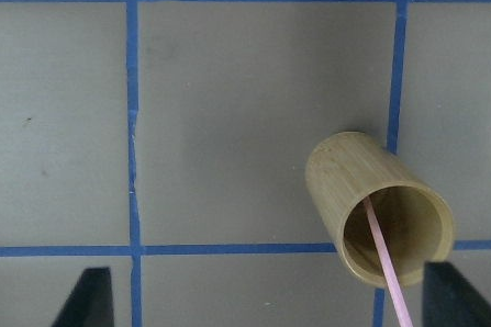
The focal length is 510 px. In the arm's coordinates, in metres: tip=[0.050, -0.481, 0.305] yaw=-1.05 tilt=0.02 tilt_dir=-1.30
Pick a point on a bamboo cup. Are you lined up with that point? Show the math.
Bamboo cup: pixel (349, 168)
Going straight down, the gripper lands at: (234, 115)
Error right in the image ≈ 0.085 m
Error up in the image ≈ -0.029 m
Image right, in the arm's axes = (cos(yaw), sin(yaw)) = (cos(-1.05), sin(-1.05)) = (0.498, -0.867)
Image up, in the arm's axes = (-sin(yaw), cos(yaw)) = (0.867, 0.498)
Move = error right · image right + error up · image up = 0.085 · (0.498, -0.867) + (-0.029) · (0.867, 0.498) = (0.017, -0.088) m
New position = tip + move = (0.050, -0.481) + (0.017, -0.088) = (0.067, -0.569) m
Distance to move = √(0.017² + (-0.088)²) = 0.090 m
Lined up (within 0.02 m)? 0.090 ≥ 0.02, so no
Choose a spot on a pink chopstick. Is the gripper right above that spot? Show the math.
Pink chopstick: pixel (393, 285)
Going straight down, the gripper lands at: (234, 115)
Error right in the image ≈ 0.104 m
Error up in the image ≈ -0.101 m
Image right, in the arm's axes = (cos(yaw), sin(yaw)) = (cos(-1.05), sin(-1.05)) = (0.498, -0.867)
Image up, in the arm's axes = (-sin(yaw), cos(yaw)) = (0.867, 0.498)
Move = error right · image right + error up · image up = 0.104 · (0.498, -0.867) + (-0.101) · (0.867, 0.498) = (-0.036, -0.140) m
New position = tip + move = (0.050, -0.481) + (-0.036, -0.140) = (0.014, -0.621) m
Distance to move = √((-0.036)² + (-0.140)²) = 0.145 m
Lined up (within 0.02 m)? 0.145 ≥ 0.02, so no
